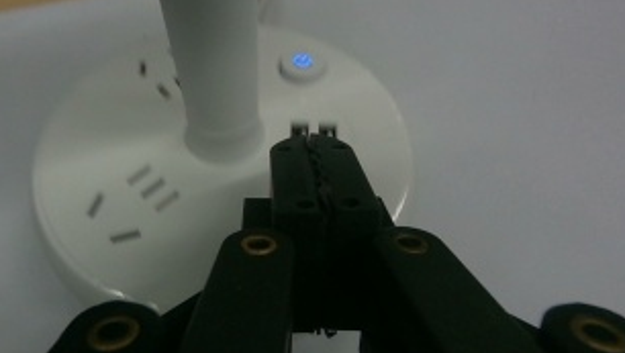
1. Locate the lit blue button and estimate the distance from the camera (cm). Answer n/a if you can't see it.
301,64, 15.2cm
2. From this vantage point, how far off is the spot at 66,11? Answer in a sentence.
The spot at 66,11 is at a depth of 21.1cm.
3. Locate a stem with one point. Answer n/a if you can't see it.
205,27
